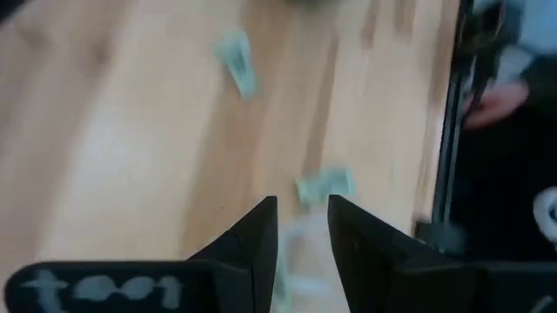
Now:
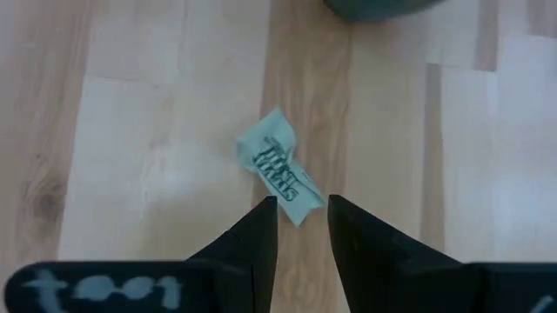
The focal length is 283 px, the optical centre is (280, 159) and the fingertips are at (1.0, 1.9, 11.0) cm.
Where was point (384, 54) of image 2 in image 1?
[308, 31]
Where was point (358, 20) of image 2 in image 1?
out of view
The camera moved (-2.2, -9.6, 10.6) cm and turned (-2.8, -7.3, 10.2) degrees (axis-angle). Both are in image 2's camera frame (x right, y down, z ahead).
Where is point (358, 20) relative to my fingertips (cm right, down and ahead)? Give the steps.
In image 1: out of view, so can't triangulate
Depth by eye ≈ 14.3 cm
Right of the camera = (x - centre x) · depth / focal length = (358 - 280) · 14.3 / 283 = 3.9 cm
Down from the camera = (y - centre y) · depth / focal length = (20 - 159) · 14.3 / 283 = -7.0 cm
Offset = (right, down, depth) - fingertips = (3.9, -7.0, 14.3) - (1.0, 1.9, 11.0) = (2.9, -8.9, 3.3) cm
Between the fingers? no
